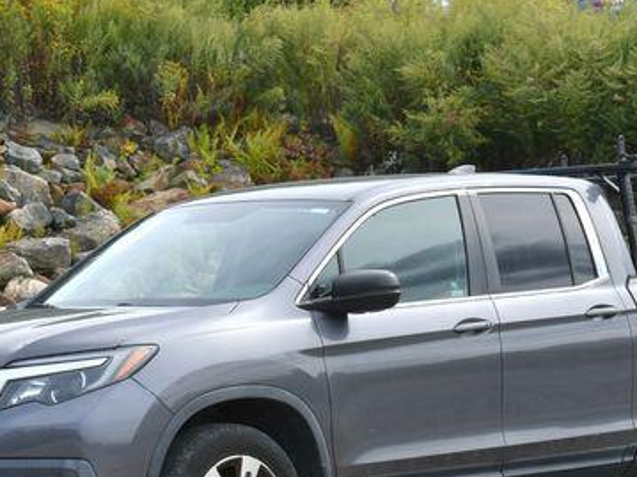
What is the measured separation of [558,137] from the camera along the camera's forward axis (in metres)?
22.1

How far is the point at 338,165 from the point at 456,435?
43.7 feet

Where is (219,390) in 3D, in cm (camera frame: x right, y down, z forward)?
(-38, 59, 817)

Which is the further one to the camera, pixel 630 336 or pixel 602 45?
pixel 602 45

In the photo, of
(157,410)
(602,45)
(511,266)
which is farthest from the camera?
(602,45)

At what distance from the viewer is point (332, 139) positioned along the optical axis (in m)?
22.7

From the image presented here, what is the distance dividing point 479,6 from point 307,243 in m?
15.1

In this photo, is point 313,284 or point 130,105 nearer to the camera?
point 313,284

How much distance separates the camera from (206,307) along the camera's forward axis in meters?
8.43

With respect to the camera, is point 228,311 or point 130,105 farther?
point 130,105

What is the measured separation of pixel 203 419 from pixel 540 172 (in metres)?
2.80

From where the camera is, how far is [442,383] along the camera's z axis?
8.94 meters

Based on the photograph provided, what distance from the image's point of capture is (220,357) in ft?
27.0

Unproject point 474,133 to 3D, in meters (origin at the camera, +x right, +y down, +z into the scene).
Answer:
(1.60, -1.07, 21.78)

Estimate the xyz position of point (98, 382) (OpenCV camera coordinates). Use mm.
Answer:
(-825, 539, 7968)

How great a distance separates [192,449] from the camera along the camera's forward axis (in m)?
8.11

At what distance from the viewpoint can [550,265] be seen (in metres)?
9.69

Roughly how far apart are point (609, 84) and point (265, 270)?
44.4ft

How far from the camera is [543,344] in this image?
9365mm

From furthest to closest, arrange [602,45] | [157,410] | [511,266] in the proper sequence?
[602,45], [511,266], [157,410]

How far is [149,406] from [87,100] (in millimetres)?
13810

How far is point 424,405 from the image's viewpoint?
887 cm

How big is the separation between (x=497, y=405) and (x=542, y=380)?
11.9 inches
